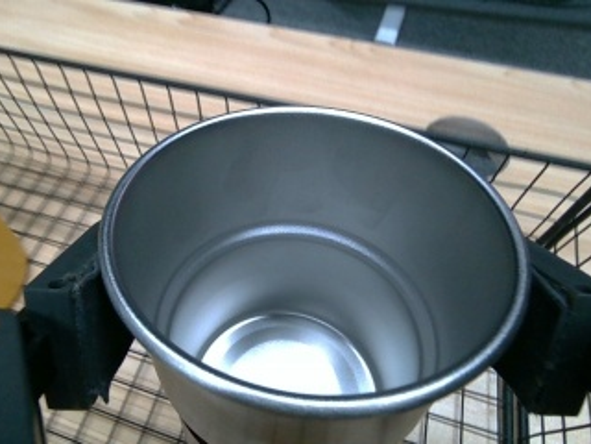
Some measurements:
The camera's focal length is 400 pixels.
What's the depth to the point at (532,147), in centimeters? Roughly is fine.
25 cm.
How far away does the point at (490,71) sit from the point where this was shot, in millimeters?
285 mm.
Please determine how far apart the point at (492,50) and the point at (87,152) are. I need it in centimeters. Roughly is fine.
144 cm.
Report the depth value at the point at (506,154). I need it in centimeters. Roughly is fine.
14 cm.
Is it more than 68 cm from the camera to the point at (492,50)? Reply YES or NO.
YES.
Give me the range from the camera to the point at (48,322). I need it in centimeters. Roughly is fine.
6 cm.
